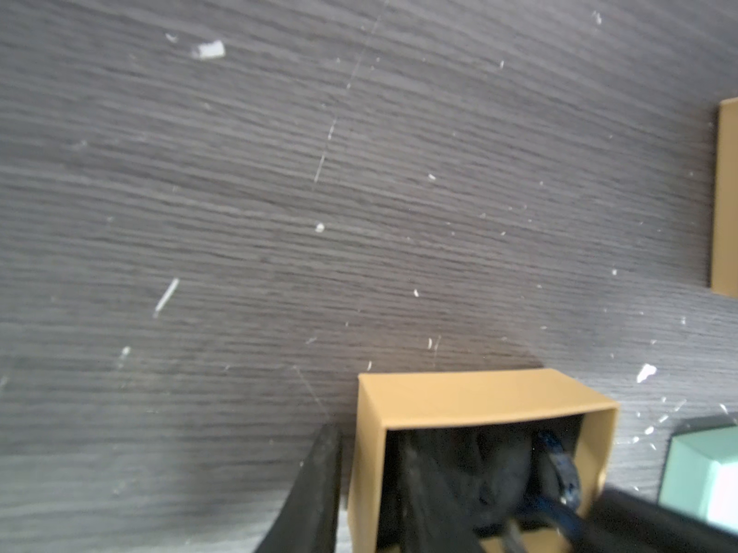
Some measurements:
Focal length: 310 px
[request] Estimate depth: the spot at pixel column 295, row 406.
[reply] Around 9.2 centimetres.
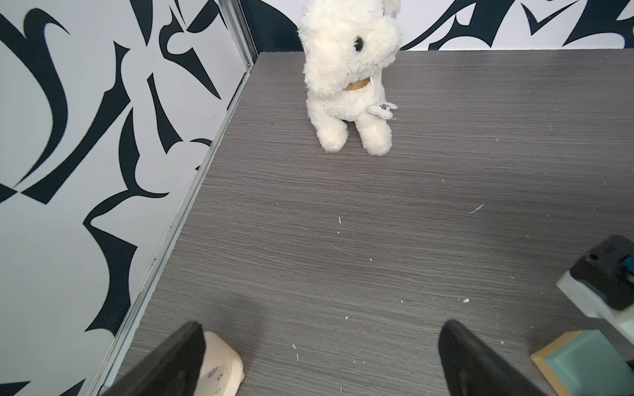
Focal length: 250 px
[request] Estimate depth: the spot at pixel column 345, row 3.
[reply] Around 24.3 centimetres.
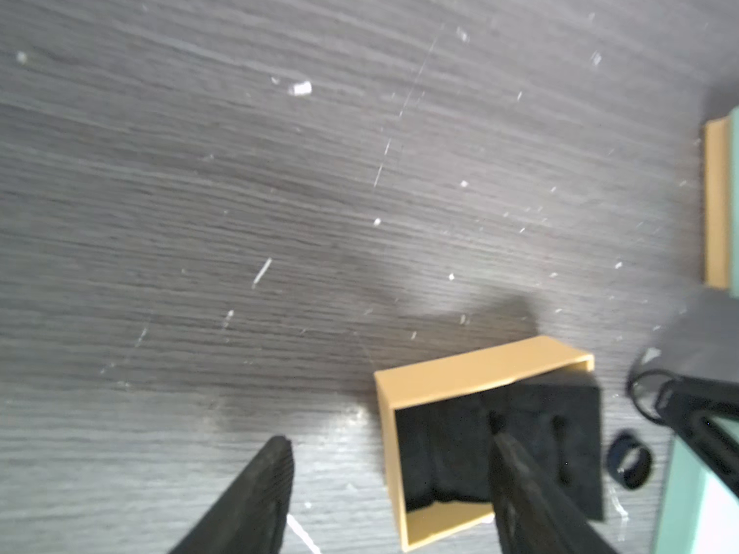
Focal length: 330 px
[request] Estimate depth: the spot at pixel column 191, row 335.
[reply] Around 10.8 centimetres.
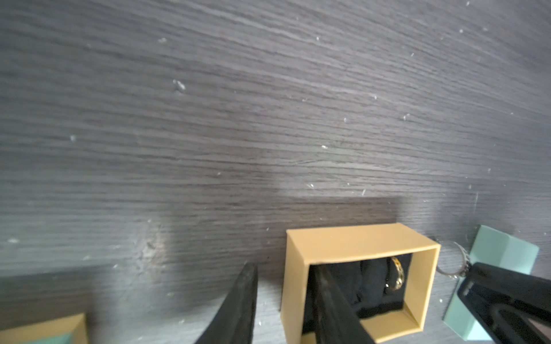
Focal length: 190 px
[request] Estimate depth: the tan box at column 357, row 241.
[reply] Around 9.2 centimetres.
